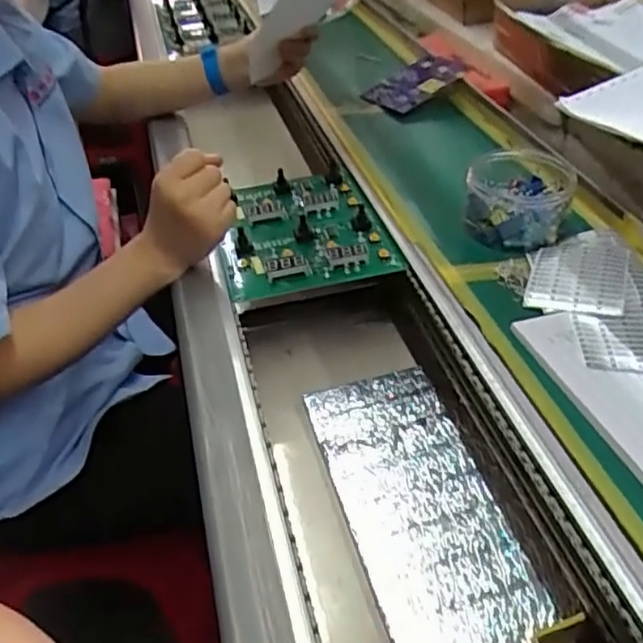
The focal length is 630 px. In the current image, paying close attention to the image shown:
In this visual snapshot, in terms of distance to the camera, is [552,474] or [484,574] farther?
[484,574]

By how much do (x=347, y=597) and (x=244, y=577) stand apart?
5.06 inches

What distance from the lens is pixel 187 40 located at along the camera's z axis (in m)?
1.40

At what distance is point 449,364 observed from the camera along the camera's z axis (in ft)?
1.79

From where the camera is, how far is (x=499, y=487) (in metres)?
0.52

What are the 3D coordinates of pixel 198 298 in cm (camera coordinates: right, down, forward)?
(-11.3, -2.1, 58.3)

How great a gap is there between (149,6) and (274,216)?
2260mm

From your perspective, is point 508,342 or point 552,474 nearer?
point 552,474

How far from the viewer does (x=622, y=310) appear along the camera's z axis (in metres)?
0.50

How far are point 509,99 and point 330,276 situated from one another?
47.0cm

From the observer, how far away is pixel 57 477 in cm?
64.1

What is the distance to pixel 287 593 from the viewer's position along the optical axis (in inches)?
14.13

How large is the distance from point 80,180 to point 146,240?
284 millimetres

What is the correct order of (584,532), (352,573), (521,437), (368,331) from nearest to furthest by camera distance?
(584,532) → (521,437) → (352,573) → (368,331)

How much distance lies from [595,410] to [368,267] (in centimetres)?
24.9

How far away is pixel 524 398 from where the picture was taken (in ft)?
1.49

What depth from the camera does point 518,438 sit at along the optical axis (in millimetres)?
441

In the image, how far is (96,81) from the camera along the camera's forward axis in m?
0.93

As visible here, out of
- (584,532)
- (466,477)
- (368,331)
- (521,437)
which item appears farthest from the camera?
(368,331)

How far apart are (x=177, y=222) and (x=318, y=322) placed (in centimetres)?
20.5

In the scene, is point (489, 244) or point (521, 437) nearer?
point (521, 437)

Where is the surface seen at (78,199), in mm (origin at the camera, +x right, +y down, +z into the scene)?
(-291, -146, 758)

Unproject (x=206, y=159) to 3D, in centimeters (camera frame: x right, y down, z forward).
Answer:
(-10.4, -14.7, 57.8)
